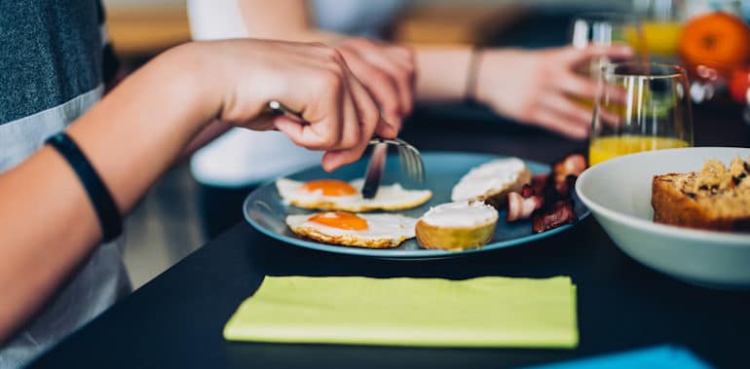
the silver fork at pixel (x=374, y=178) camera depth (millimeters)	939
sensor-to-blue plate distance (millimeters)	938
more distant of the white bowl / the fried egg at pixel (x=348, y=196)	fried egg
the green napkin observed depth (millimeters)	670
